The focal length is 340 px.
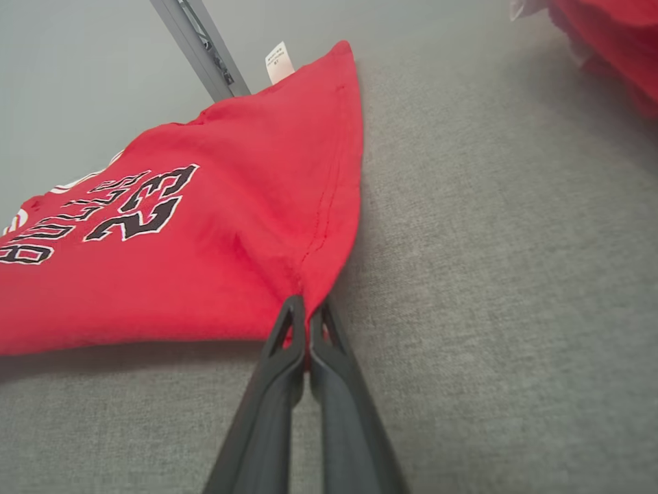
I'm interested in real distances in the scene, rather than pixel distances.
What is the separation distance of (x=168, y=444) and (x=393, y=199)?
0.492 ft

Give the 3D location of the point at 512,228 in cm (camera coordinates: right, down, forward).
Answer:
(7.2, -0.7, 13.8)

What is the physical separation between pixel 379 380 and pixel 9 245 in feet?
0.930

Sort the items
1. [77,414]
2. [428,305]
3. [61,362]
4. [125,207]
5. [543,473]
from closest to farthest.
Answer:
1. [543,473]
2. [428,305]
3. [77,414]
4. [61,362]
5. [125,207]

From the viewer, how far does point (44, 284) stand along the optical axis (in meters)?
0.179

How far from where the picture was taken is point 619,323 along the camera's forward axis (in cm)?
10.4

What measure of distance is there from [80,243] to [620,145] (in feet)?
0.967

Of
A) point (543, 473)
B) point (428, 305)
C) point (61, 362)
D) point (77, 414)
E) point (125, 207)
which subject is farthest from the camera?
point (125, 207)

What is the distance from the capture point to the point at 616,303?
108 millimetres

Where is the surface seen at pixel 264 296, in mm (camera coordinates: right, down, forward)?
(-28, 21, 141)

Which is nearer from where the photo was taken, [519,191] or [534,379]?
[534,379]

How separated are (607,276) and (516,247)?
0.029 m

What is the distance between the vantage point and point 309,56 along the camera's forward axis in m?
0.622

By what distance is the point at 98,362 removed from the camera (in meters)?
0.172

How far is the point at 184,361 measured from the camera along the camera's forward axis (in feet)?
0.497

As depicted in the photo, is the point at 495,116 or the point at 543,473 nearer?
the point at 543,473

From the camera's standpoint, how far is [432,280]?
13.5cm

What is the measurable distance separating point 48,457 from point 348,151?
0.229 metres

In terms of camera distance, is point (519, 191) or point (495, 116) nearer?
point (519, 191)

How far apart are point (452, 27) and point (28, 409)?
0.416 meters

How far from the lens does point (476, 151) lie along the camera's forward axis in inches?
6.88

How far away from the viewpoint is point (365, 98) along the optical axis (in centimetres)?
26.0

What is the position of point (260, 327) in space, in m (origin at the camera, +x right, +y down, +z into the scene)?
(-0.027, 0.032, 0.130)
